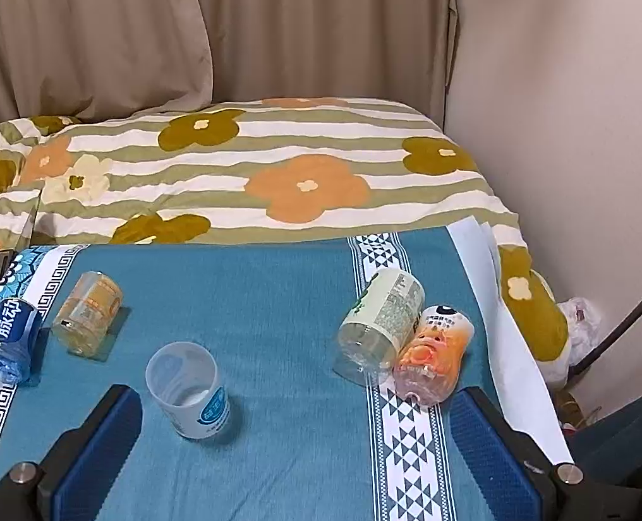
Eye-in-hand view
the spot at pixel (86, 33) depth (from camera) (cm): 105.1
proximity winner the blue label at pixel (213, 408) vs the spot at pixel (448, 195): blue label at pixel (213, 408)
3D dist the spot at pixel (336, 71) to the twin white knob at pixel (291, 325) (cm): Not in the image.
nearest to cam (the spot at pixel (495, 326)|the spot at pixel (404, 208)): spot at pixel (495, 326)
